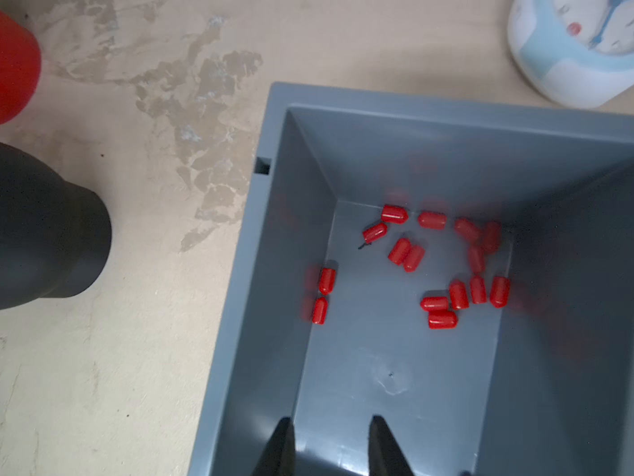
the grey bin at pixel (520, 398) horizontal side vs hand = right
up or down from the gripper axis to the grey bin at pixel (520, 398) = down
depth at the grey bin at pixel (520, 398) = 164 millimeters
